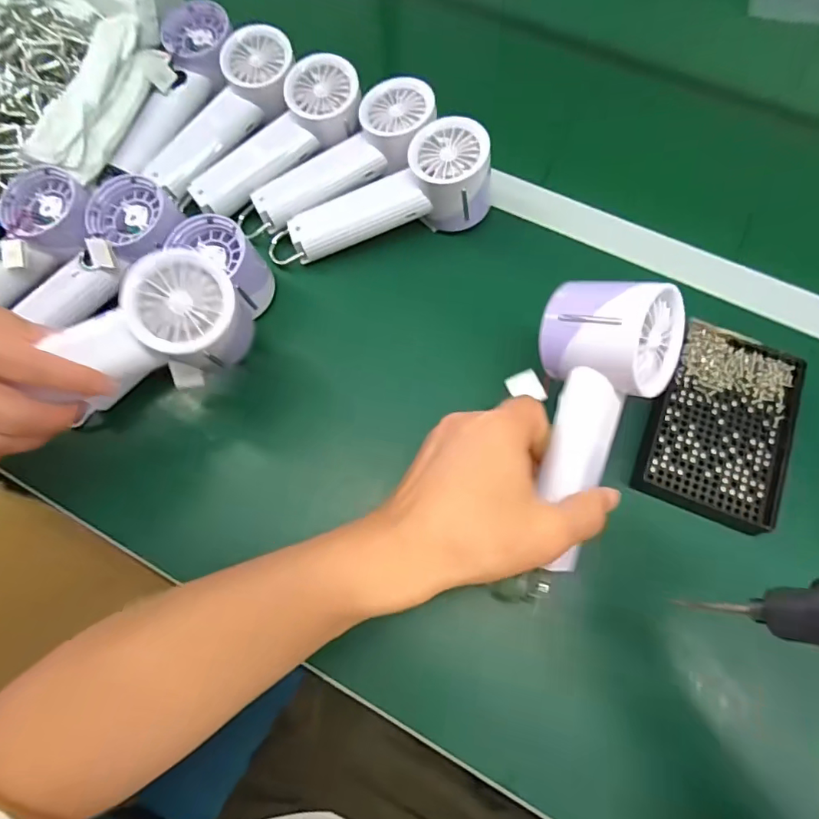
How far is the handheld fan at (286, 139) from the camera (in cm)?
43.0
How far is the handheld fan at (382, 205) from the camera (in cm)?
42.6
